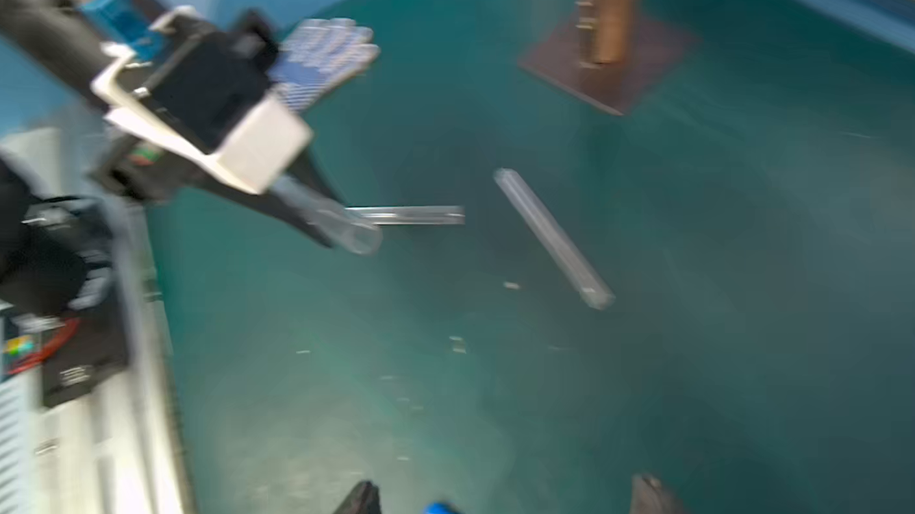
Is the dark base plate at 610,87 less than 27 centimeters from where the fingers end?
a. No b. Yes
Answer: a
